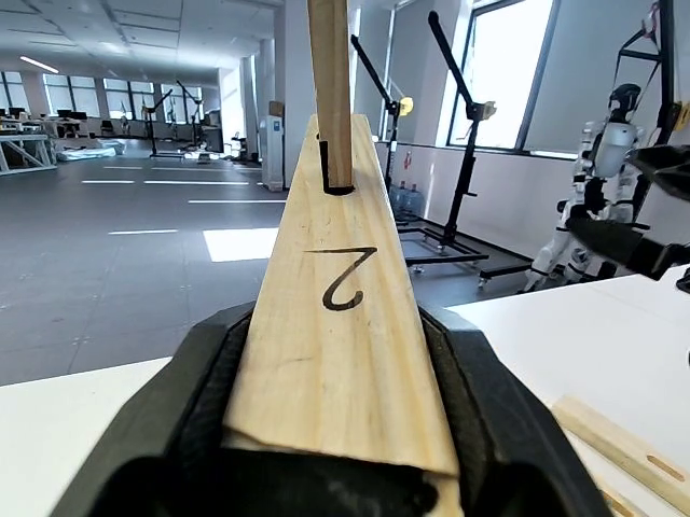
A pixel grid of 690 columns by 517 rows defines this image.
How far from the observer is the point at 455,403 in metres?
0.064

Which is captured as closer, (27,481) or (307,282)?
(307,282)

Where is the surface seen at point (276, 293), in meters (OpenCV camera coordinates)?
(-0.019, 0.003, 0.090)

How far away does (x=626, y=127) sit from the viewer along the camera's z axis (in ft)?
5.287

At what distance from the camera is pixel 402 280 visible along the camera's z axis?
0.095 m

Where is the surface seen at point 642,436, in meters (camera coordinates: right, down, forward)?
(0.343, 0.178, 0.374)

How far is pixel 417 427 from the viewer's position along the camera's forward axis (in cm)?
6.3

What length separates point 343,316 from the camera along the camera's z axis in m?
0.083

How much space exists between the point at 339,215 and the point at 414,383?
0.235ft

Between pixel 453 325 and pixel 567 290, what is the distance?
81.5 centimetres

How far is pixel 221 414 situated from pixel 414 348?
0.043 metres

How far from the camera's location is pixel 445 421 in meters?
0.064

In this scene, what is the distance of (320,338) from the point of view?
78 mm

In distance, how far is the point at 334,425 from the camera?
6.3 cm

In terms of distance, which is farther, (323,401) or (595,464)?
(595,464)

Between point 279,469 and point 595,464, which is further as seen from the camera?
point 595,464

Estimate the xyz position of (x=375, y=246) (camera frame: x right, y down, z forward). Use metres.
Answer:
(0.010, -0.012, 0.108)

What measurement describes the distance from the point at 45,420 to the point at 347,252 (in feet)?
1.389

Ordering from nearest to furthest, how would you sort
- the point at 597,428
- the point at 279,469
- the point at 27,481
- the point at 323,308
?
the point at 279,469, the point at 323,308, the point at 27,481, the point at 597,428

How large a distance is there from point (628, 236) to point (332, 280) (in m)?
0.245

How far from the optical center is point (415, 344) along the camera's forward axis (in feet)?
0.252

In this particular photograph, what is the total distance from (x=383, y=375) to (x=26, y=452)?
41.7cm

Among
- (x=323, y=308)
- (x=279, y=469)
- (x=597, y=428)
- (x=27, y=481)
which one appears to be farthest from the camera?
(x=597, y=428)
